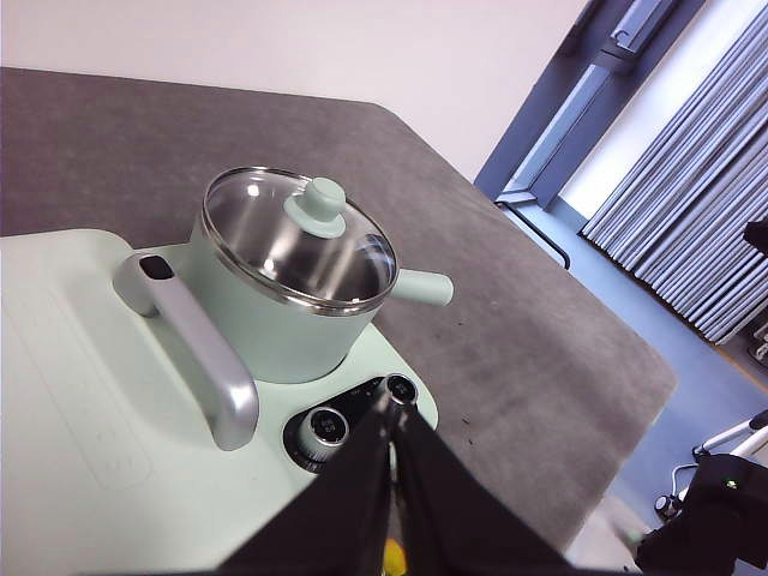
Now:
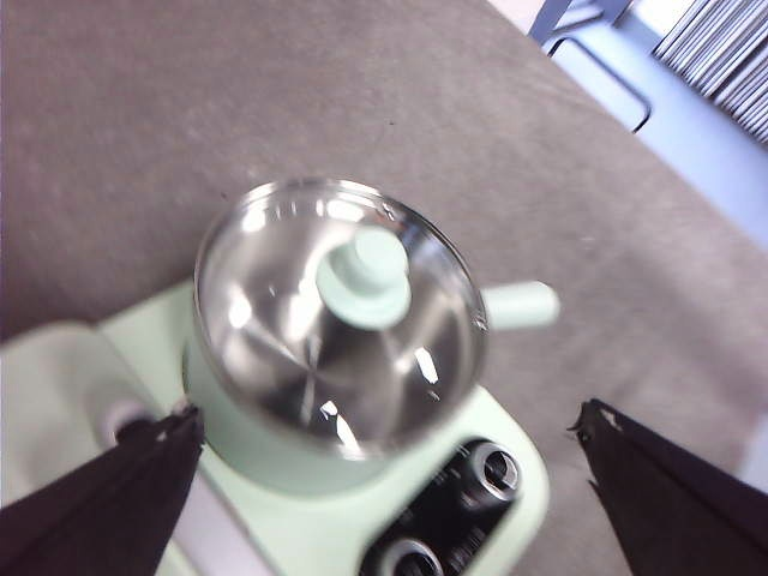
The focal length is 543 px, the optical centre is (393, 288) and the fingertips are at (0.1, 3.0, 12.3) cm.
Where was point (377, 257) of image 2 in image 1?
[327, 192]
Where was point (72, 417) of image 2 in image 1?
[99, 272]
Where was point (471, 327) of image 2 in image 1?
[384, 265]
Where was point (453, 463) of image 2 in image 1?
[365, 385]
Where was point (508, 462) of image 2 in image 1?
[408, 386]
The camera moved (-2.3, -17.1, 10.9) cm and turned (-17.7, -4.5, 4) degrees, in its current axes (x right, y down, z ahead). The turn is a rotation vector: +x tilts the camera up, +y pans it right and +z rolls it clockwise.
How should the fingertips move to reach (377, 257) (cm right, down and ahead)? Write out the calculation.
Match in image 1: (327, 192)
Lens distortion: small
Corrected for the turn = (327, 192) rotated by (17.7, 4.5, -4) degrees = (352, 8)
Parallax in y = 8 - 257 = -249 px
Pixels from centre = 8 - 288 = -280 px
Depth = (focal length · move down - pixels from centre · move ahead) / parallax = (543 · (-17.1) - (-280) · 10.9) / (-249) = (-9285.3 - (-3052)) / (-249) = -6233.3 / (-249) = 25.0 cm
Right of the camera = (x - centre x) · depth / focal length = (377 - 393) · 25.0 / 543 = -0.7 cm
Down from the camera = (y - centre y) · depth / focal length = (257 - 288) · 25.0 / 543 = -1.4 cm
From the fingertips = (right, down, depth) - fingertips = (-0.7, -1.4, 25.0) - (0.1, 3.0, 12.3) = (-0.8, -4.4, 12.7) cm
Is that point where the fingertips would close? no
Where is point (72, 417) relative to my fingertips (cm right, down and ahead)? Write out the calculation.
Match in image 1: (99, 272)
Lens distortion: small
Corrected for the turn = (99, 272) rotated by (17.7, 4.5, -4) degrees = (132, 121)
Parallax in y = 121 - 417 = -296 px
Pixels from centre = 121 - 288 = -167 px
Depth = (focal length · move down - pixels from centre · move ahead) / parallax = (543 · (-17.1) - (-167) · 10.9) / (-296) = (-9285.3 - (-1820.3)) / (-296) = -7465 / (-296) = 25.2 cm
Right of the camera ≈ -14.7 cm
Down from the camera ≈ 5.9 cm
From the fingertips = (right, down, depth) - fingertips = (-14.7, 5.9, 25.2) - (0.1, 3.0, 12.3) = (-14.8, 2.9, 12.9) cm
Is that point where the fingertips would close? no
